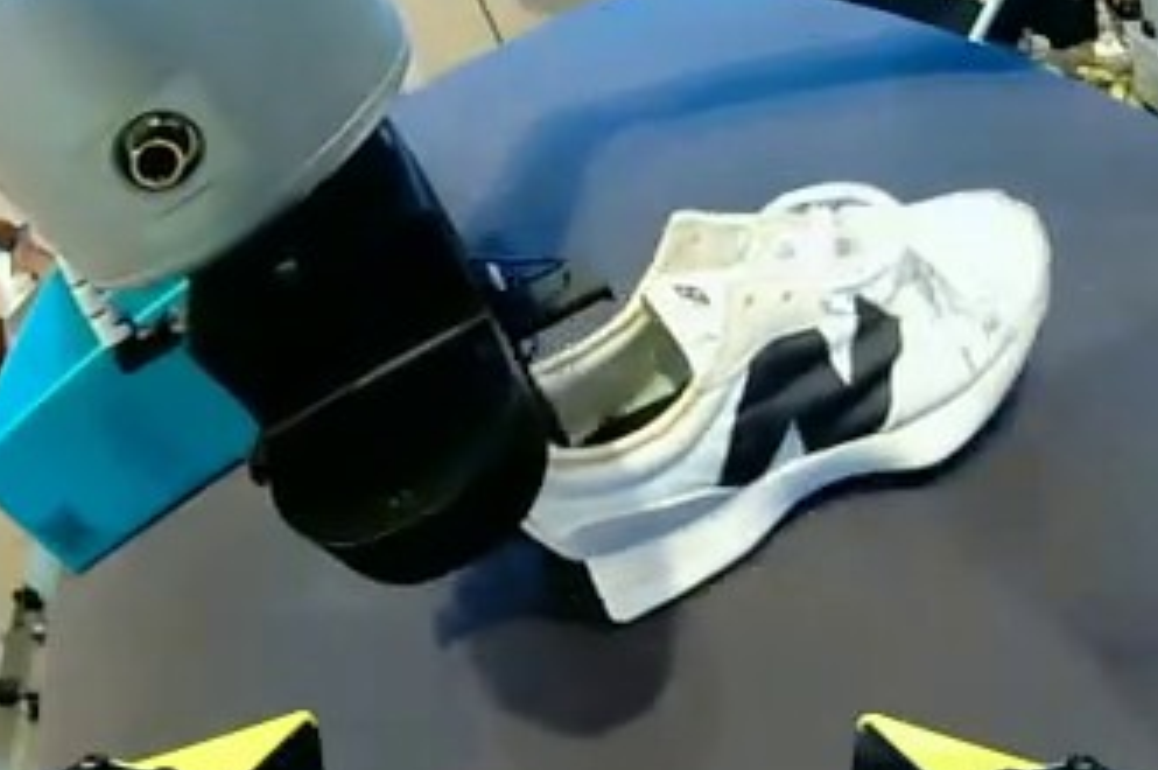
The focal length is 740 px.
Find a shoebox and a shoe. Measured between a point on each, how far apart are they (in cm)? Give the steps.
Shoebox: pixel (89, 446), depth ≈ 44.2 cm
Shoe: pixel (802, 344), depth ≈ 28.2 cm
Offset in the image plane ≈ 44.5 cm
Depth offset = 44.2 - 28.2 = 16.0 cm
Total distance = √(offset in the image plane² + depth offset²) = √(44.5² + 16.0²) = 47.3 cm
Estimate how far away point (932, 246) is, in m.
0.278
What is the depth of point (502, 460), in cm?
16.2
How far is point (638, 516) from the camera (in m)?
0.290
